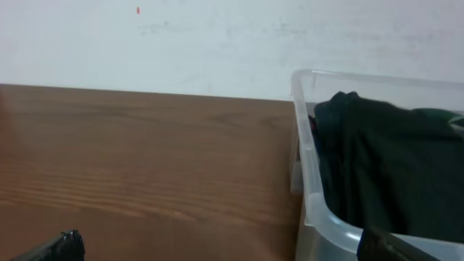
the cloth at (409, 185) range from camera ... 17.5 cm.
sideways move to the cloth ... 12.0 cm right.
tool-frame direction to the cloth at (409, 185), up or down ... Down.
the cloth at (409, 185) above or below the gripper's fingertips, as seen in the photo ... Above.
